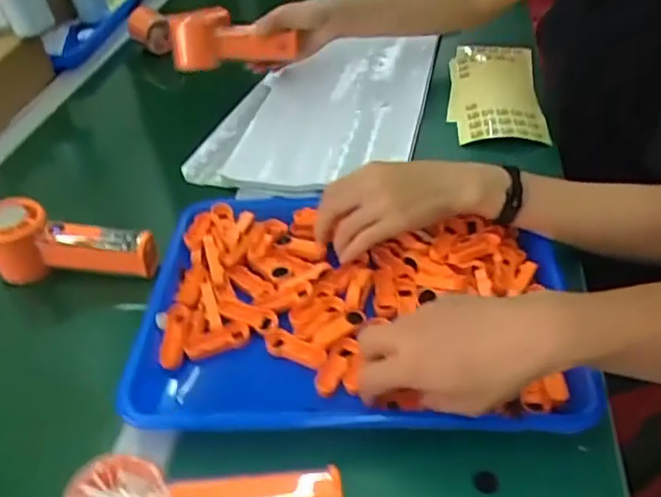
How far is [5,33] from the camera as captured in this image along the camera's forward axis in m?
0.745

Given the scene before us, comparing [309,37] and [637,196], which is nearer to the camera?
[637,196]

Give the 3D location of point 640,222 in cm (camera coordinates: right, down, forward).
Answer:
(25.1, -2.1, 48.9)

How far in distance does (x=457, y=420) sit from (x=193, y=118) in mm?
769

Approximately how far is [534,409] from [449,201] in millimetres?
175

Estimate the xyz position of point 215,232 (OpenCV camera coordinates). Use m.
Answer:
(-0.104, -0.015, 0.543)

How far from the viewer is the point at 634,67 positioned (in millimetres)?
640

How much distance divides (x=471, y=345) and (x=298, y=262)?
0.725 ft

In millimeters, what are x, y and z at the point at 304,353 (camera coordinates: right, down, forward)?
(-20, 80, 460)

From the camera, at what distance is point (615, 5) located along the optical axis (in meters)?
0.593

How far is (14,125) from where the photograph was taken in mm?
744

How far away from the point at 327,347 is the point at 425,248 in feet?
0.439

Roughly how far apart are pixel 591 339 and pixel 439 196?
18.8cm

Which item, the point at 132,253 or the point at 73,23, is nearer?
the point at 132,253

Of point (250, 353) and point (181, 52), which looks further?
point (181, 52)

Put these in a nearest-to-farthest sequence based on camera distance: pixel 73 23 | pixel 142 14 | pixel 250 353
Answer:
1. pixel 250 353
2. pixel 142 14
3. pixel 73 23

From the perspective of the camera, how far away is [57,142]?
2.742 ft

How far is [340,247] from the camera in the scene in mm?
519

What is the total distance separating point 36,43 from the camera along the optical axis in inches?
28.96

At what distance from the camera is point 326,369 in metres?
0.446

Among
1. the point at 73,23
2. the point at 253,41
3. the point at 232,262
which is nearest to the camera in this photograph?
the point at 232,262

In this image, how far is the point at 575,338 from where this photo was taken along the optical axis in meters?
0.339

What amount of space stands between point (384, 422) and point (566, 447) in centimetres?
12.1
